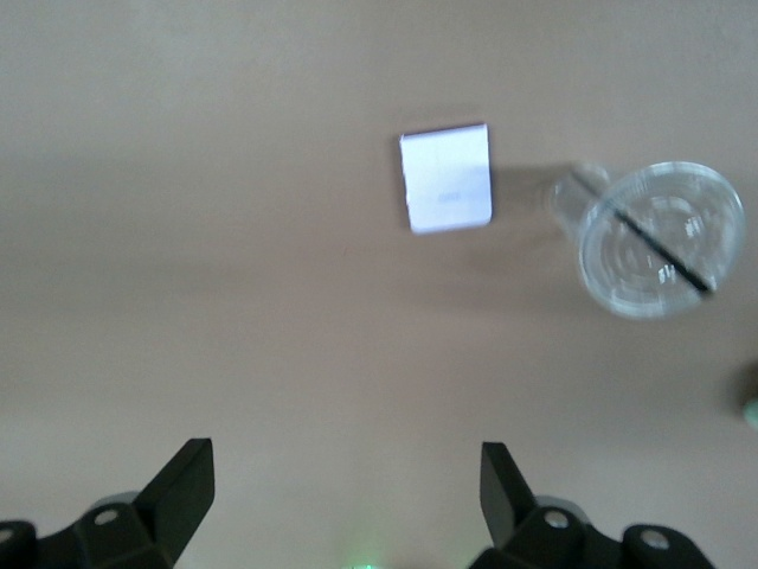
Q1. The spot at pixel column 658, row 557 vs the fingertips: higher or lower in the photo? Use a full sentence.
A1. The spot at pixel column 658, row 557 is lower in the photo.

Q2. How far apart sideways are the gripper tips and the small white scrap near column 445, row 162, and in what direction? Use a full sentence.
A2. I need to move sideways to line up with the small white scrap near column 445, row 162, and the move is 6.9 centimeters to the right.

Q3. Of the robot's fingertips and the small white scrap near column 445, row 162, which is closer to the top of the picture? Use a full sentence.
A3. The small white scrap near column 445, row 162 is nearer the top of the picture than the robot's fingertips.

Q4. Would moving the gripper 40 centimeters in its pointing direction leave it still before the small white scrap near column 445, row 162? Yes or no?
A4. no

